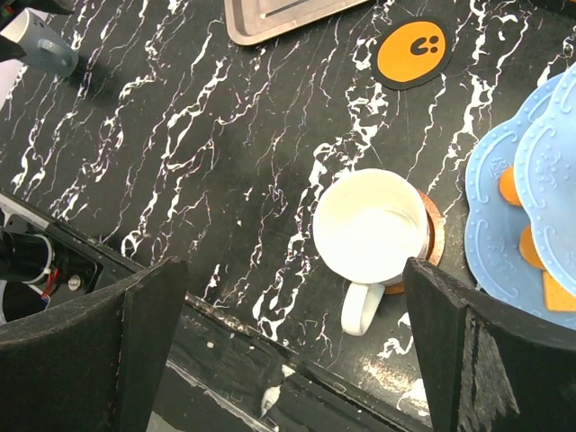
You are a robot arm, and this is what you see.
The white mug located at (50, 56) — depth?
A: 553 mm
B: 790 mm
A
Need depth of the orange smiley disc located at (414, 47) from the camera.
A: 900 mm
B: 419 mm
B
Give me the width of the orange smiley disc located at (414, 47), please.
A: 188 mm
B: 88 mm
B
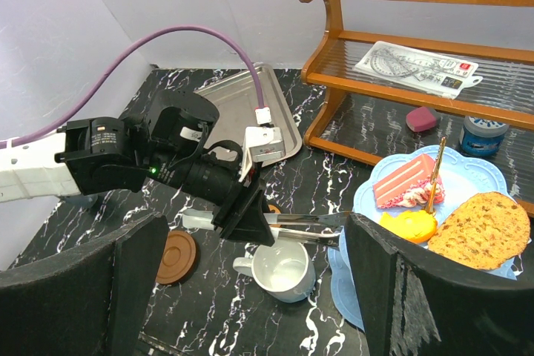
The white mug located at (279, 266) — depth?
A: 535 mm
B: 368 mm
A
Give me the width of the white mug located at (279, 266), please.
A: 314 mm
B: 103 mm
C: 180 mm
B
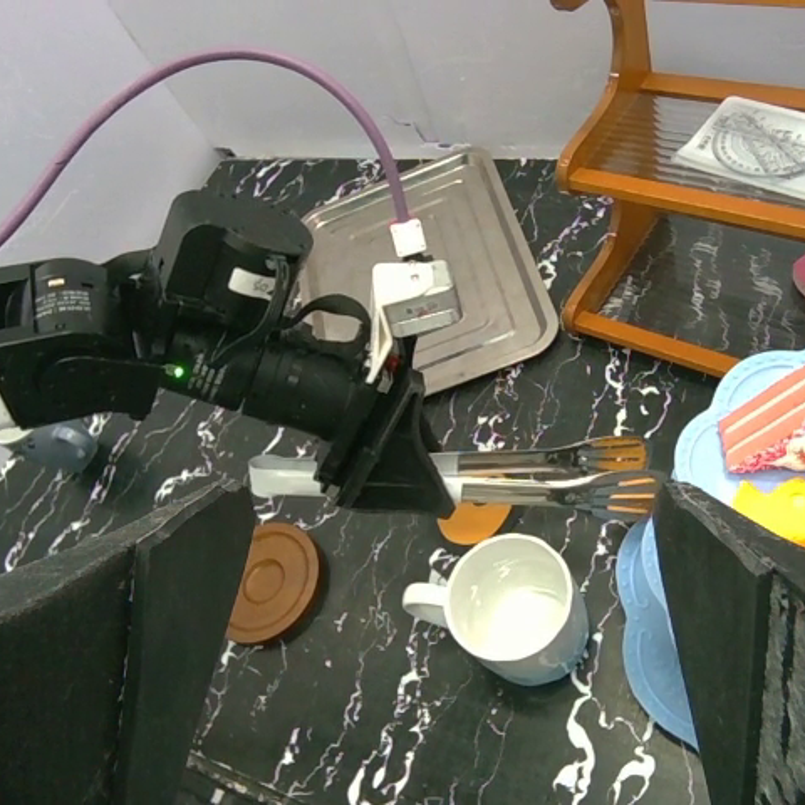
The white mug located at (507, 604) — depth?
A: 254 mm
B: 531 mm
B
